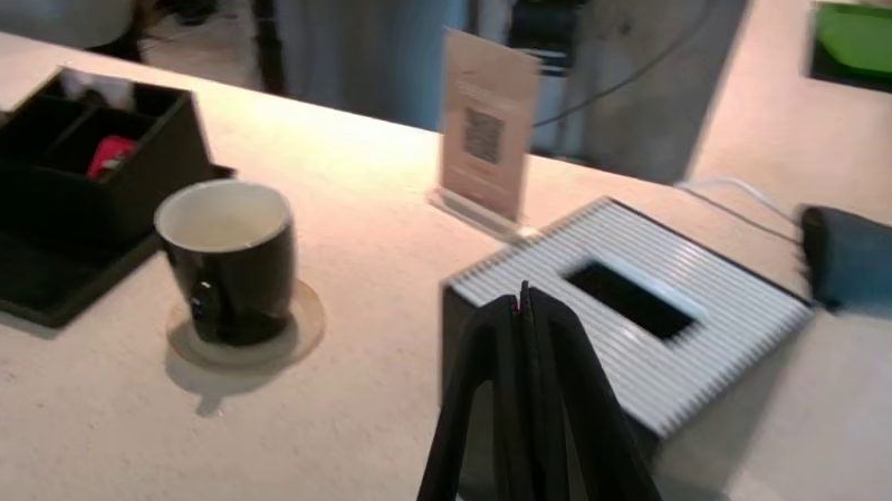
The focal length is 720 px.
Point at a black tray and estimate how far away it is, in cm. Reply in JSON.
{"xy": [19, 276], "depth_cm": 57.2}
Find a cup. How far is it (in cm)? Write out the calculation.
Location: (222, 220)
Endpoints: (209, 182), (268, 338)
Apparent size = sqrt((268 - 209)^2 + (338 - 182)^2) = 167 px
Real size ≈ 12.0 cm
Depth = focal length * real size / apparent size = 720 * 12.0 / 167 = 51.7 cm
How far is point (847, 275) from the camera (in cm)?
58.6
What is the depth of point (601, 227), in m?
0.395
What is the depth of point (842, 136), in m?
0.803
